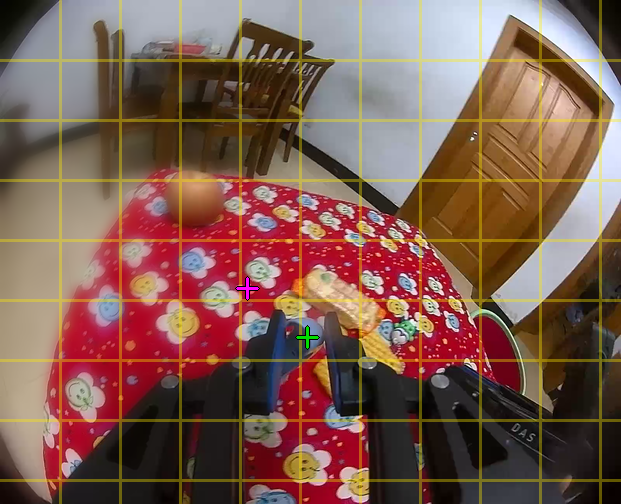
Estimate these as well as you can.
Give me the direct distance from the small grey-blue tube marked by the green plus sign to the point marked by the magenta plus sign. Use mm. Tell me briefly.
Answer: ~147mm
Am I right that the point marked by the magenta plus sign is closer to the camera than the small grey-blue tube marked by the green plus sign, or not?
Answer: Nope.
